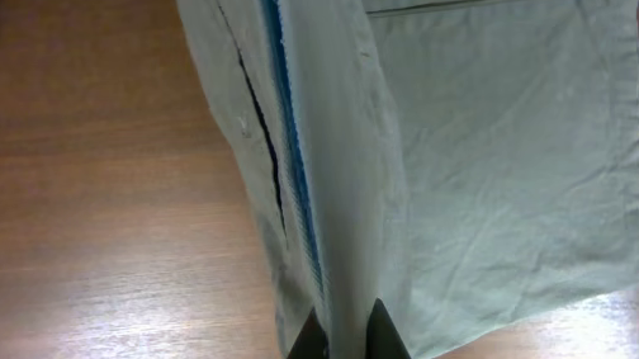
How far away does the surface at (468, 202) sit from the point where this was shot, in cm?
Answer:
34.1 cm
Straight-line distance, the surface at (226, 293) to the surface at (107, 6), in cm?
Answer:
26.3 cm
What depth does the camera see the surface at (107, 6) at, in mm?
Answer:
345 mm
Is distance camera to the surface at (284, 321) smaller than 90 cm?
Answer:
yes
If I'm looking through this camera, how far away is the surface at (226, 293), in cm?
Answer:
38.9 cm
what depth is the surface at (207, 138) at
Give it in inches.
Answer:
14.1 in
